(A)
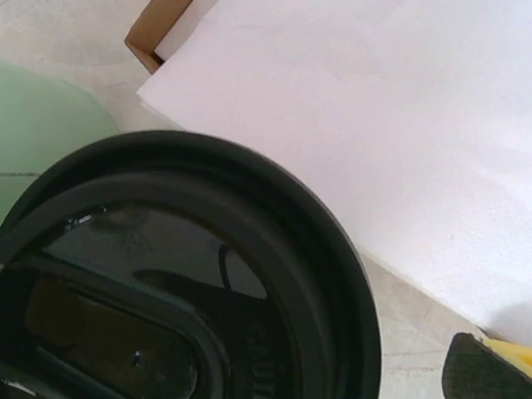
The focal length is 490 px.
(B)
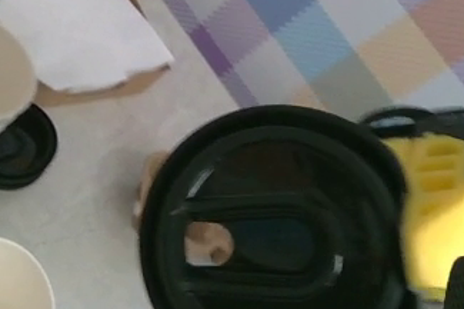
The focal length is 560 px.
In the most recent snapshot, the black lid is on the left.
